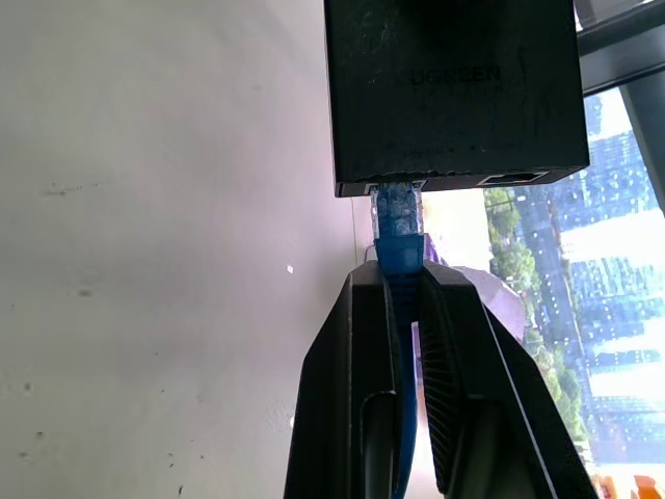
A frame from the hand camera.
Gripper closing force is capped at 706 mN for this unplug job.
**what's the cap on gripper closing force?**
706 mN

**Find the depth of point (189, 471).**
163 millimeters

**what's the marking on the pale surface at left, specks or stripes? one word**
specks

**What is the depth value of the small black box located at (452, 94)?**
79 millimeters

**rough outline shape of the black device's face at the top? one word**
rectangular

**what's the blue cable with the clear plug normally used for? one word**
networking

